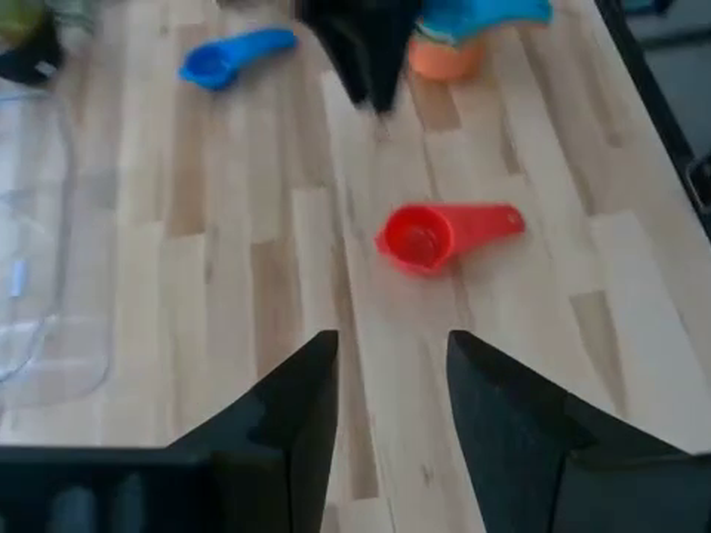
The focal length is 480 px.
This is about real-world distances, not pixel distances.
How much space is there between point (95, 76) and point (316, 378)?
61.5 centimetres

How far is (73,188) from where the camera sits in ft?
1.63

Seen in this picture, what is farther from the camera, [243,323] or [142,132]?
[142,132]

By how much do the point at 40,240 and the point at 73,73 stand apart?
0.22m

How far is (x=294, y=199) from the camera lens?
470 mm

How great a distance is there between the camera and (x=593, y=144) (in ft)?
1.53

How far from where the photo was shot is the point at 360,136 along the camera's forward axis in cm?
49.3

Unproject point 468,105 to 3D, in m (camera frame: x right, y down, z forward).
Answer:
(0.117, -0.166, 0.497)

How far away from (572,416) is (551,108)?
488mm

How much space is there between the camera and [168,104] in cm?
53.2

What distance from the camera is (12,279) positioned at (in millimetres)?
460

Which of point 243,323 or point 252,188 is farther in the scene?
point 252,188

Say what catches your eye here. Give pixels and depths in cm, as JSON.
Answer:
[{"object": "blue cup", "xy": [237, 54], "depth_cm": 52.6}, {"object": "orange cup", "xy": [443, 55], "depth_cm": 47.2}]

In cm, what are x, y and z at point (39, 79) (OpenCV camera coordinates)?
(-36.8, -21.8, 55.6)

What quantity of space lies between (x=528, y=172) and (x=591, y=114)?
0.10 m

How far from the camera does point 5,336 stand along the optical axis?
437 mm

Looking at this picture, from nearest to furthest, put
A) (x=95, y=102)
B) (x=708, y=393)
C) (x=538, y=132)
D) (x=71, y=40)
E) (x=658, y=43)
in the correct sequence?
(x=708, y=393)
(x=538, y=132)
(x=95, y=102)
(x=71, y=40)
(x=658, y=43)

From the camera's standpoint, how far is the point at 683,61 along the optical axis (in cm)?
147.9
